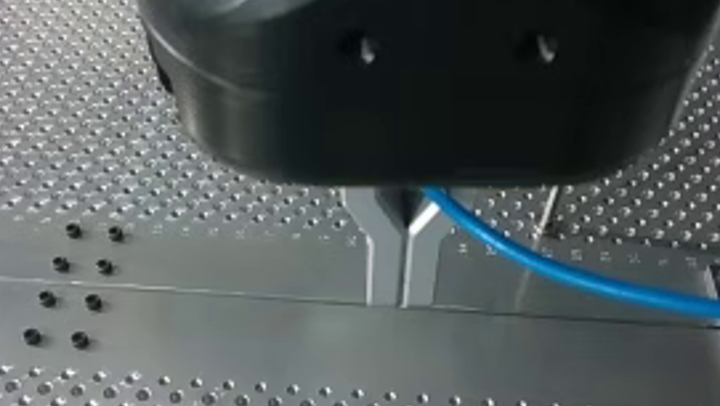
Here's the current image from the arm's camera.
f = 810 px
Q: Going by depth from the camera, is point <211, 319> the nearer one relative to point <14, 126>? Return JSON.
A: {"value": true}
Q: What is the distance between the camera and point <442, 322>? Use inches. Return JSON.
A: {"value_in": 20.8}
Q: is point <710, 91> more distant from the lens than point <535, 226>
Return JSON.
A: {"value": true}
Q: How far does point <322, 264> lie from the point of view of this shot? Use inches. Return JSON.
A: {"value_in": 22.0}
Q: What's the range from the camera to point <277, 287>? Use inches. Return JSON.
A: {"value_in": 21.4}
Q: Please determine how far apart point <710, 91> and point <322, 264> are. Use inches. Return JSON.
A: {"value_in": 15.1}
